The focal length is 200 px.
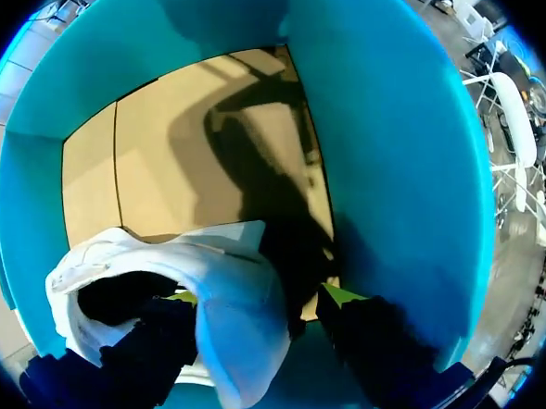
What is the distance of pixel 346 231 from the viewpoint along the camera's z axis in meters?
0.133

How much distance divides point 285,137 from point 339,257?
0.113m

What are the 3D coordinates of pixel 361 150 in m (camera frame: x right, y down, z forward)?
(0.045, -0.028, 0.090)

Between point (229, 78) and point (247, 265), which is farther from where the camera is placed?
point (229, 78)

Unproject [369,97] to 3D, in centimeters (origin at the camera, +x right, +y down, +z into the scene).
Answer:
(4.1, -4.6, 6.7)

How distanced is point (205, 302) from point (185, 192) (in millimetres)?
122

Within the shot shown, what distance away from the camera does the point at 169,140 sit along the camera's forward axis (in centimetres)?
16.2

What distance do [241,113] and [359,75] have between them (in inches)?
4.63

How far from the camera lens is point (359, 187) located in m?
0.101

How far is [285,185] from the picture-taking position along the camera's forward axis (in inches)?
6.34

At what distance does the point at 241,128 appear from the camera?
161 mm

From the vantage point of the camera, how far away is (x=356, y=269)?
12.1 cm

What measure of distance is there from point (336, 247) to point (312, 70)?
0.145 m

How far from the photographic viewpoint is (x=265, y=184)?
0.530ft

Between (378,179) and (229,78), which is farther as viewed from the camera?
(229,78)

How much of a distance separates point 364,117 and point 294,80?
117 mm

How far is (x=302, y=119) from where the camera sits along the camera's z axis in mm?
160

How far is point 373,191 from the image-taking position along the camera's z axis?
0.086 meters

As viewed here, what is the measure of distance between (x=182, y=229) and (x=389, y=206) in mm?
160

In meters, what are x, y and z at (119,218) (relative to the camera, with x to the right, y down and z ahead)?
(-0.166, 0.014, 0.163)

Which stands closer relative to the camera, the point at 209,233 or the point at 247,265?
the point at 247,265
